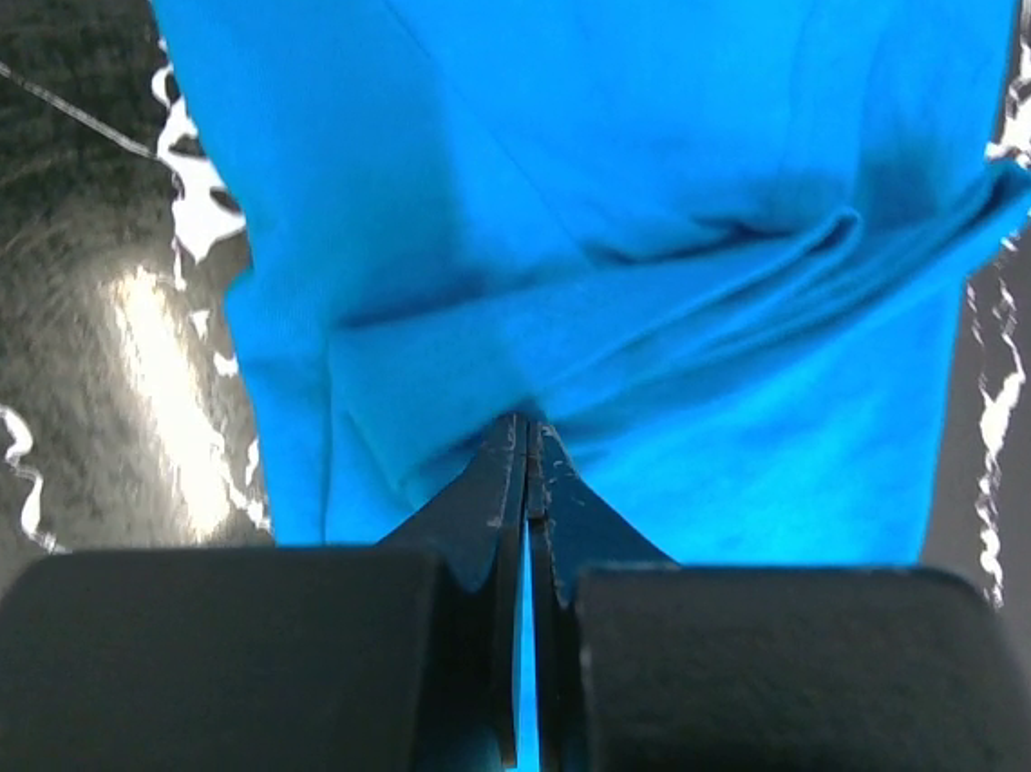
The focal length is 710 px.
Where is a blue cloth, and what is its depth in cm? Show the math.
Location: (626, 174)
Edges: (248, 234), (1006, 234)
Size in pixels = 1006 - 248 = 758 px
True size ≈ 17.8 cm
Depth = focal length * true size / size in pixels = 710 * 17.8 / 758 = 16.7 cm
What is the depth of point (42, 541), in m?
0.167
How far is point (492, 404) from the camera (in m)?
0.148
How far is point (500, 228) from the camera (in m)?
0.154
